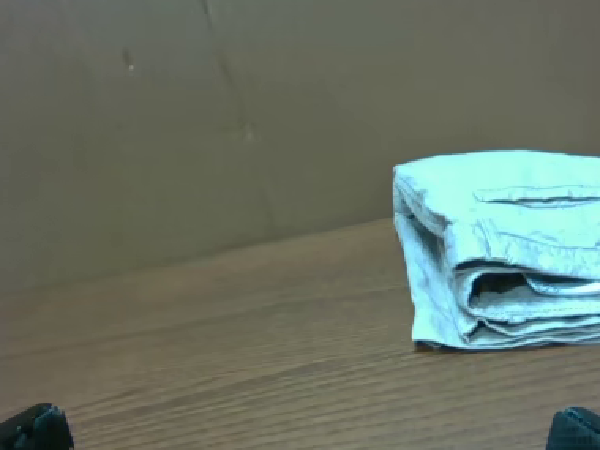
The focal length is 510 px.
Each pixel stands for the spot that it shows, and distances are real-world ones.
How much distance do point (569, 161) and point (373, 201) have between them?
0.22 meters

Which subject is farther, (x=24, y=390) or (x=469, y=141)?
(x=469, y=141)

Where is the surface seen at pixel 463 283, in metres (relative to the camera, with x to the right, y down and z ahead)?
(0.121, 0.043, 0.376)

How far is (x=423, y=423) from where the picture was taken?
0.33 meters

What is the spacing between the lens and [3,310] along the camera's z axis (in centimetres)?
66.6

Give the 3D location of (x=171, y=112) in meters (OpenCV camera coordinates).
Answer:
(-0.148, -0.128, 0.596)

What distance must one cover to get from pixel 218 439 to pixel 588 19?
55.3 centimetres

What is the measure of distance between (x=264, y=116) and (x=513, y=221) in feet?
1.01

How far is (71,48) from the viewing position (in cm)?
56.8

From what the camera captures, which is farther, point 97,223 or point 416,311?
point 97,223

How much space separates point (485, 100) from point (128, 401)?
484mm

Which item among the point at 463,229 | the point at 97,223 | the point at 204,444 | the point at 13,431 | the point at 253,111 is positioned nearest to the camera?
the point at 13,431

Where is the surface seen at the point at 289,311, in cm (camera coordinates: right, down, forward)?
(-1.0, 8.4, 49.1)

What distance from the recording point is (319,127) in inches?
23.63

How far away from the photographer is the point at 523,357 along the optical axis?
35.8 cm

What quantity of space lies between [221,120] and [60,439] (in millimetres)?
534

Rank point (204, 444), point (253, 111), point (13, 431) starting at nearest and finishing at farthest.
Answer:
1. point (13, 431)
2. point (204, 444)
3. point (253, 111)

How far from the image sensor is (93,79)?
582mm

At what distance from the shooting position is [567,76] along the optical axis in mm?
569

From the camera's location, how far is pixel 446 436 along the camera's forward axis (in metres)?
0.31

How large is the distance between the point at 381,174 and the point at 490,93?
0.497 ft

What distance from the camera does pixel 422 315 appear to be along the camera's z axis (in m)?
0.41

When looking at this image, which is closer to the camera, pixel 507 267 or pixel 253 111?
pixel 507 267
